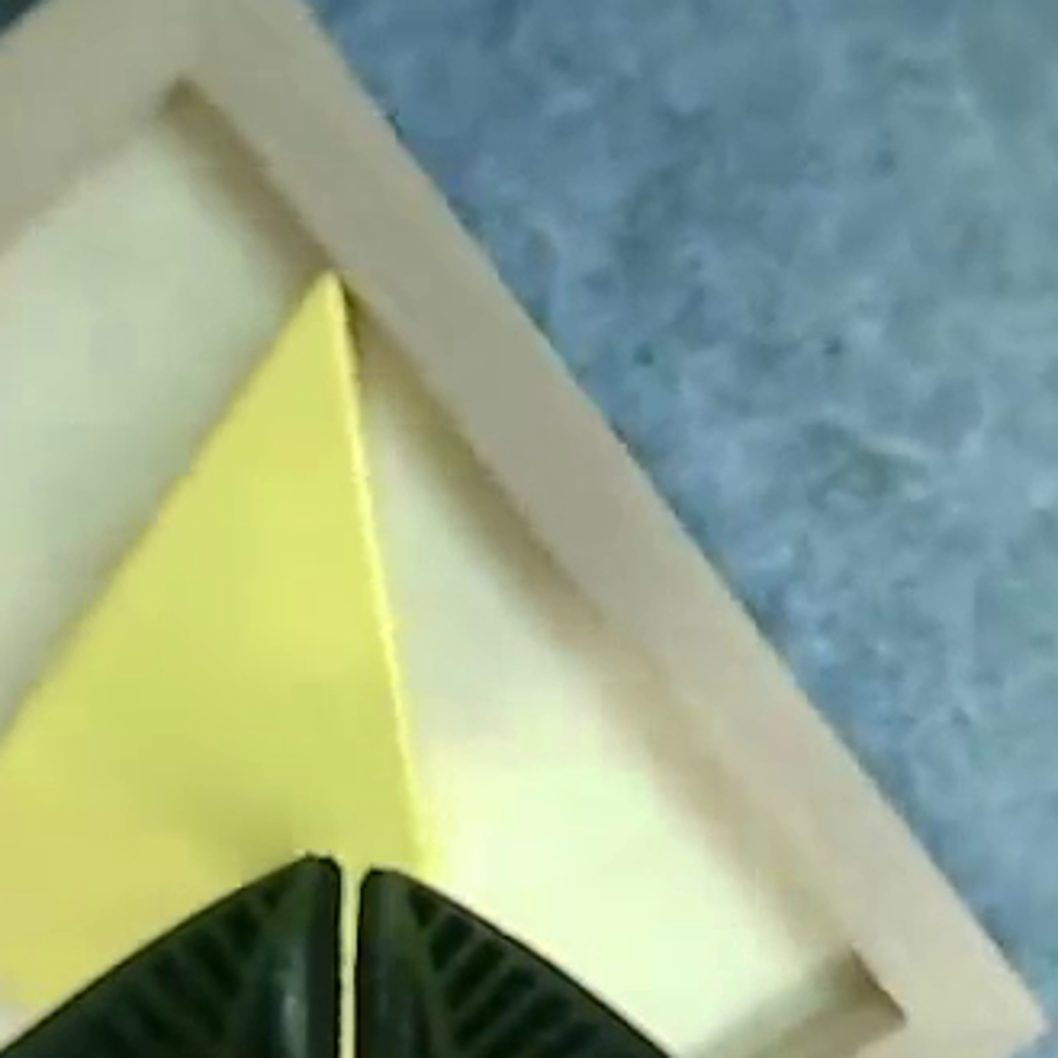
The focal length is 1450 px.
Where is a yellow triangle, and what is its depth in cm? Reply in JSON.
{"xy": [213, 728], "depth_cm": 12.5}
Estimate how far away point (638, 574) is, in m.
0.120
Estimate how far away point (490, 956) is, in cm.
10.8
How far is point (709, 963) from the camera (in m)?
0.138
